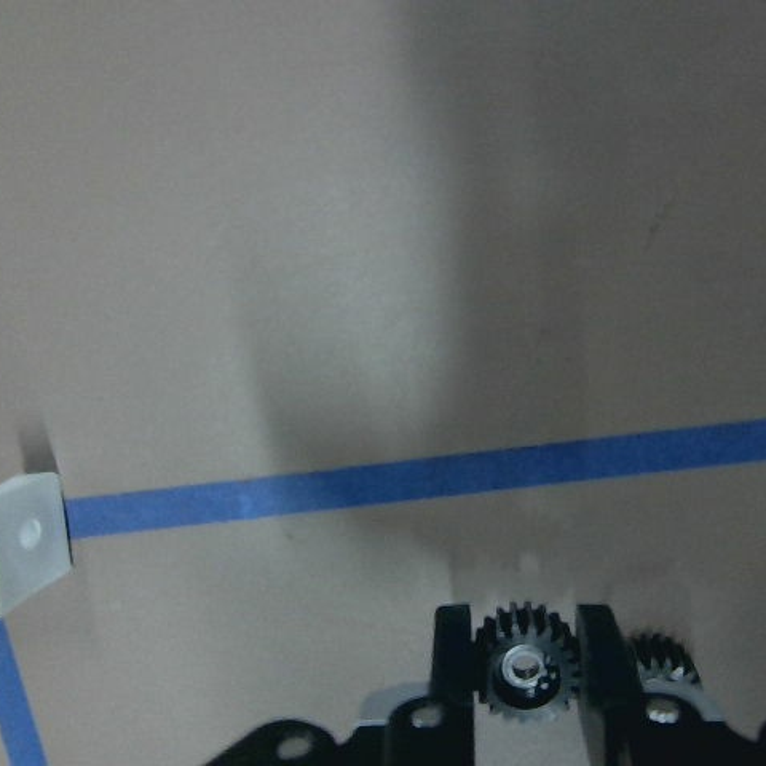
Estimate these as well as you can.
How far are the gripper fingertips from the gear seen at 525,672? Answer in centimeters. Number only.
1.2

